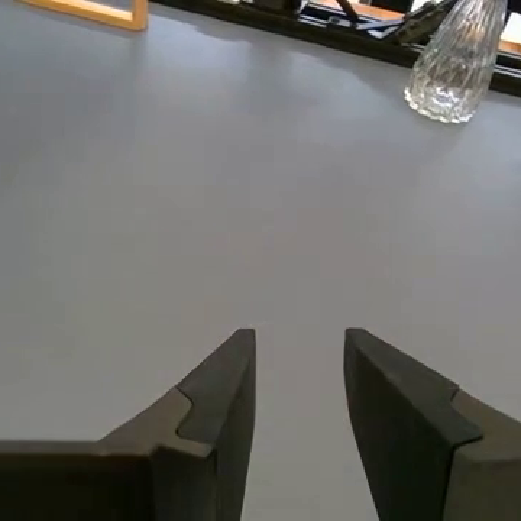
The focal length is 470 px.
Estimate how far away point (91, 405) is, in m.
0.200
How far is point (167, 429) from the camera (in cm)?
6.1
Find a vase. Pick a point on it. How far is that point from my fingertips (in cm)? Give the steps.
Where the fingertips would meet: at (298, 347), depth ≈ 11.0 cm
Vase: at (455, 67), depth ≈ 39.7 cm
Ahead = object depth - fingertip depth = 39.7 - 11.0 = 28.7 cm
Right of the fingertips ≈ 16.1 cm
Down from the fingertips ≈ -18.8 cm
Distance = sqrt(ahead^2 + right^2 + down^2) = sqrt(28.7^2 + 16.1^2 + (-18.8)^2) = 37.9 cm
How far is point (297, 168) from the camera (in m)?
0.341
